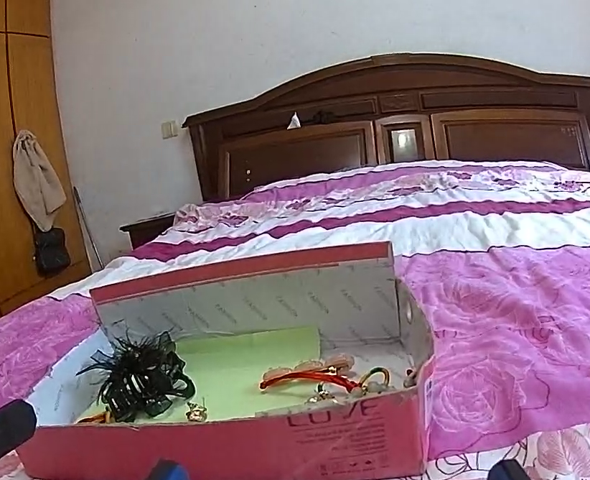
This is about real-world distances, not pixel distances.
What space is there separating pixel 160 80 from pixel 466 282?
2218 mm

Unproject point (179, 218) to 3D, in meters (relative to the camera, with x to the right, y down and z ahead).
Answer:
(-0.448, -0.098, 1.680)

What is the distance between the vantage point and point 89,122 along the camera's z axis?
2.361 m

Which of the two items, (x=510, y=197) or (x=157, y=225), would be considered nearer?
(x=510, y=197)

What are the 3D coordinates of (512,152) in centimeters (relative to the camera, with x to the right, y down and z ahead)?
(93.0, -43.0, 176.2)

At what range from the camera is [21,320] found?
0.642 meters

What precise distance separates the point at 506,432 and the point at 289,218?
104.3cm

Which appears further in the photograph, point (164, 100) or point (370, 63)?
point (164, 100)

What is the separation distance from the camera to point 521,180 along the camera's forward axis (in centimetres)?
131.3

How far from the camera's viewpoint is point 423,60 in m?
1.864

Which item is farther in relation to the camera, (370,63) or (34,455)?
(370,63)

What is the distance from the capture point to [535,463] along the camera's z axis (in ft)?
0.552

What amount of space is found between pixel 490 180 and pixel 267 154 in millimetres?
1076

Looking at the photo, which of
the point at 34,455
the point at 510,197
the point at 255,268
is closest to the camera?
the point at 34,455

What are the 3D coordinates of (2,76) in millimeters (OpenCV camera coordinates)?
(-1595, -1010, 1931)

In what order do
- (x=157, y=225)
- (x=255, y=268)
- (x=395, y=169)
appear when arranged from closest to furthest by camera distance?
(x=255, y=268), (x=395, y=169), (x=157, y=225)

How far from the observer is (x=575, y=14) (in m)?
1.651

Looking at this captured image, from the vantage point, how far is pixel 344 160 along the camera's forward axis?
6.439ft

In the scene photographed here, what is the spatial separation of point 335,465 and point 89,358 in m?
0.259

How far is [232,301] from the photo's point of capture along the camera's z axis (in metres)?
0.357

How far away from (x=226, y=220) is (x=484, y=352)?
1200mm

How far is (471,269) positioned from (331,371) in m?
0.259

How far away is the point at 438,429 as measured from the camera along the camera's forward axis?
0.219 metres
